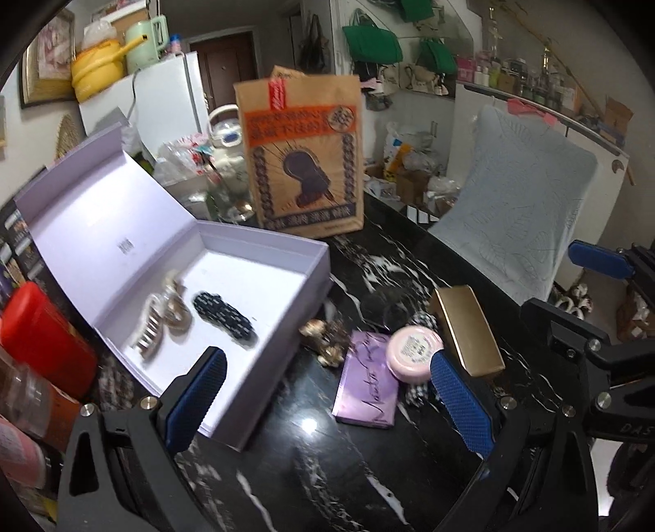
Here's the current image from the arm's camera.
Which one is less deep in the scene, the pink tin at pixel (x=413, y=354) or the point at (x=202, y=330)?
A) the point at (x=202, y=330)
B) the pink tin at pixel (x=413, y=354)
B
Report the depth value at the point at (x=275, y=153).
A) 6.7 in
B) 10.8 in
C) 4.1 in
B
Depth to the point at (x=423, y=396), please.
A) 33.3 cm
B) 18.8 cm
B
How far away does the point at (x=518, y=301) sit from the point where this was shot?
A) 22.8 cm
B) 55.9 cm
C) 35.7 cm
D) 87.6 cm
B
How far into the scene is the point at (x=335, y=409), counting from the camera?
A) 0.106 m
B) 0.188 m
B
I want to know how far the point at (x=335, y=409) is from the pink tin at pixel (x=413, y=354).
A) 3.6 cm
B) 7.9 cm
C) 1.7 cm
B
